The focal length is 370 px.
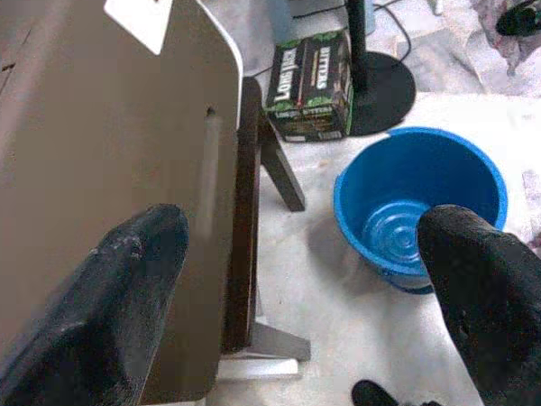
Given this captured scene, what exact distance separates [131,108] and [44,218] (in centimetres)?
9.9

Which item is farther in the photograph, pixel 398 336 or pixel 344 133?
pixel 344 133

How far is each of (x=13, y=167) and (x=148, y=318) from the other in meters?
0.161

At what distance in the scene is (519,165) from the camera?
0.807m

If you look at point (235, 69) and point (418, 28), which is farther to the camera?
point (418, 28)

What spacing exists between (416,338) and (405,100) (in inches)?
22.68

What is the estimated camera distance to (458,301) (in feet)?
0.266

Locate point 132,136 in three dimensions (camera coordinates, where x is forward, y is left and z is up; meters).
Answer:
(0.256, 0.095, 0.046)

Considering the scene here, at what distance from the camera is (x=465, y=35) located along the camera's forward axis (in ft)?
3.246

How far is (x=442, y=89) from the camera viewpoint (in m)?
0.937

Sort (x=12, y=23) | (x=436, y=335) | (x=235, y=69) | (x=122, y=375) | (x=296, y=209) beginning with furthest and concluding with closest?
(x=296, y=209), (x=436, y=335), (x=235, y=69), (x=12, y=23), (x=122, y=375)

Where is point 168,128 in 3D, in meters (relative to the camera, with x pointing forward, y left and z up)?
(0.287, 0.080, 0.058)

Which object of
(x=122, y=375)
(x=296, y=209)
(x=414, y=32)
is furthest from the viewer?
(x=414, y=32)

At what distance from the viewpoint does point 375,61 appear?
1.001 meters

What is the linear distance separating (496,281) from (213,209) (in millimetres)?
261

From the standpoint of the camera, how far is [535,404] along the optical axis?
0.059m

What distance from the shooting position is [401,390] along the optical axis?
0.696m

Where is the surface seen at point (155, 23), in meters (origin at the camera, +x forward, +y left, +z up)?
(0.299, 0.093, 0.145)

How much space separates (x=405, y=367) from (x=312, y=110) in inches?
22.65

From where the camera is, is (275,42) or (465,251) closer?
(465,251)

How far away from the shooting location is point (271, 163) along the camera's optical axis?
704 mm

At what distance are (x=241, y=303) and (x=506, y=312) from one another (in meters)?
0.359

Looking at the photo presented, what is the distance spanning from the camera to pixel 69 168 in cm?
21.6
